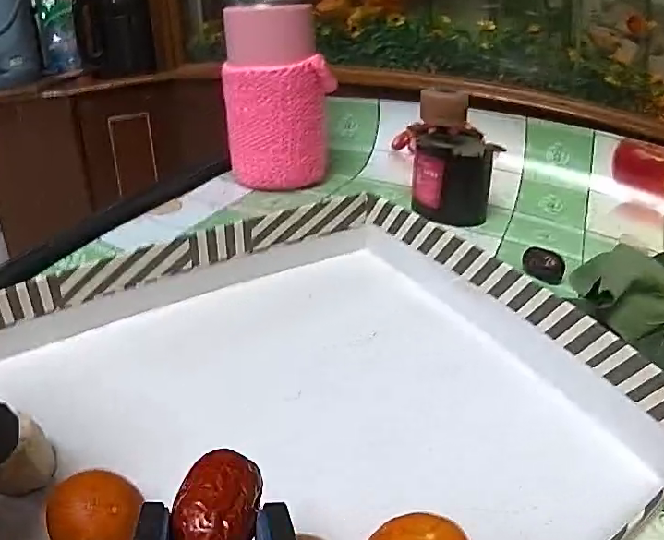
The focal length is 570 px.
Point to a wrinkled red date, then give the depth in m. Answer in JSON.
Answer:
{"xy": [219, 508], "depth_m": 0.109}

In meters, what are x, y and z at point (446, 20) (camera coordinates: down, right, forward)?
(-0.540, 0.267, 1.138)

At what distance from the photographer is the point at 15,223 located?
148.2 cm

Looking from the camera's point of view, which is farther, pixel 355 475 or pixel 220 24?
pixel 220 24

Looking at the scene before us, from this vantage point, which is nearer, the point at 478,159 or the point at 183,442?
the point at 183,442

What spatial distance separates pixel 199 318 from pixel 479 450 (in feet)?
0.478

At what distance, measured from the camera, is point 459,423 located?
21.6 cm

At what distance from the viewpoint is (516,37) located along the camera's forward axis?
1099 millimetres

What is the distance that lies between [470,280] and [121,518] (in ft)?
0.639

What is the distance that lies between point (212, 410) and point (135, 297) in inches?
3.23

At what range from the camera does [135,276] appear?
26.2 cm

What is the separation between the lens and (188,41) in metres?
1.305

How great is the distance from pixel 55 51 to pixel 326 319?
1447mm

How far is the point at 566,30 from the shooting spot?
105.3 centimetres

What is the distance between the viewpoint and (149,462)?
7.44 inches

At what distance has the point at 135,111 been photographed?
130.6 centimetres

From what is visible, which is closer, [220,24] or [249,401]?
[249,401]

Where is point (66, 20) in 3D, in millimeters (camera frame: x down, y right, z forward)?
(-705, -656, 1314)
